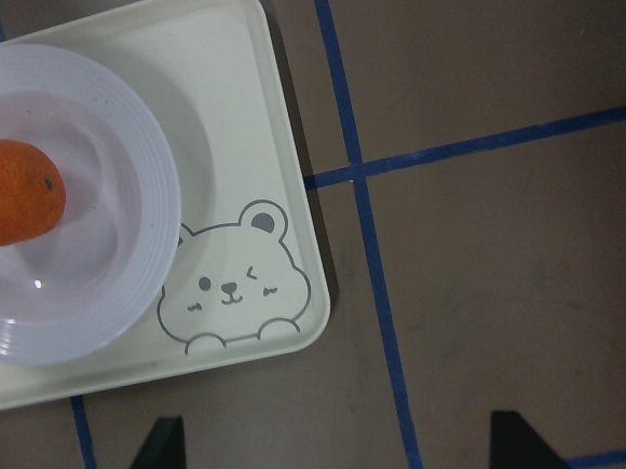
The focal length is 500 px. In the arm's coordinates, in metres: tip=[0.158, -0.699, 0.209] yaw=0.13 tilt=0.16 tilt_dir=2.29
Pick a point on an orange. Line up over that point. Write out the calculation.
Orange: pixel (8, 197)
Where the gripper would land: (341, 329)
Error right in the image ~ -0.203 m
Error up in the image ~ 0.094 m
Image right, in the arm's axes = (cos(yaw), sin(yaw)) = (cos(0.13), sin(0.13)) = (0.992, 0.130)
Image up, in the arm's axes = (-sin(yaw), cos(yaw)) = (-0.130, 0.992)
Move = error right * image right + error up * image up = -0.203 * (0.992, 0.130) + 0.094 * (-0.130, 0.992) = (-0.214, 0.067) m
Target = tip + move = (0.158, -0.699) + (-0.214, 0.067) = (-0.056, -0.632) m
Length of the move = sqrt((-0.214)**2 + 0.067**2) = 0.224 m
Lined up before moving (within 0.02 m)? 0.224 >= 0.02, so no
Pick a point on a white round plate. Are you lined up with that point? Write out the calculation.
White round plate: pixel (43, 300)
Where the gripper would land: (341, 329)
Error right in the image ~ -0.225 m
Error up in the image ~ 0.025 m
Image right, in the arm's axes = (cos(yaw), sin(yaw)) = (cos(0.13), sin(0.13)) = (0.992, 0.130)
Image up, in the arm's axes = (-sin(yaw), cos(yaw)) = (-0.130, 0.992)
Move = error right * image right + error up * image up = -0.225 * (0.992, 0.130) + 0.025 * (-0.130, 0.992) = (-0.226, -0.004) m
Target = tip + move = (0.158, -0.699) + (-0.226, -0.004) = (-0.068, -0.703) m
Length of the move = sqrt((-0.226)**2 + (-0.004)**2) = 0.226 m
Lined up (within 0.02 m)? 0.226 >= 0.02, so no
